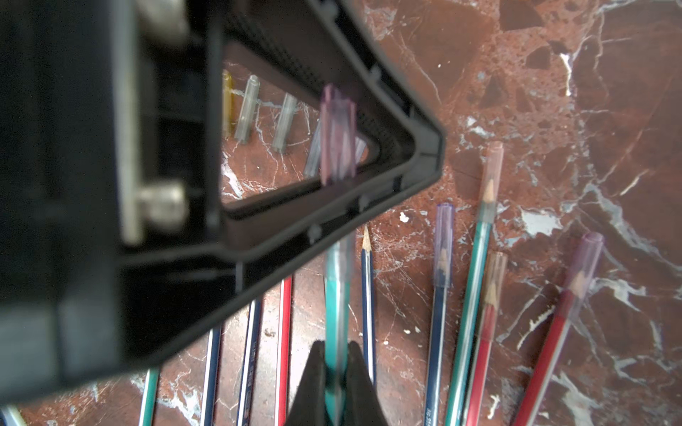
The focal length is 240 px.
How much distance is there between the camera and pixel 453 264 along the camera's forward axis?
0.487 feet

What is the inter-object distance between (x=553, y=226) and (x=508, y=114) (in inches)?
2.74

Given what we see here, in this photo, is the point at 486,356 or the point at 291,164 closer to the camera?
the point at 486,356

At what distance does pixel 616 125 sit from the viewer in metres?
0.143

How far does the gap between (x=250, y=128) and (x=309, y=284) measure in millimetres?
116

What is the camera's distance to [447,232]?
0.144 m

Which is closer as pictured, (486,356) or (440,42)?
(486,356)

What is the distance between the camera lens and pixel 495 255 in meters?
0.139

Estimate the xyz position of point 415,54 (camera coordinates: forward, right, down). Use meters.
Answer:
(0.168, 0.057, -0.104)

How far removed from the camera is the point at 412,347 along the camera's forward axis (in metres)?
0.146

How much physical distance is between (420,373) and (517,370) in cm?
5.3

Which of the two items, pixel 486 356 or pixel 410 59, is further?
pixel 410 59

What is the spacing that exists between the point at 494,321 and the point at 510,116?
0.118 m

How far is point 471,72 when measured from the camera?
160 mm

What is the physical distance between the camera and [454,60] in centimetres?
16.3

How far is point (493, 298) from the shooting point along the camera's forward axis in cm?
13.6

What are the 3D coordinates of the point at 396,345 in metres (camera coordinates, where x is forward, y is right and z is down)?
(0.147, 0.039, 0.075)
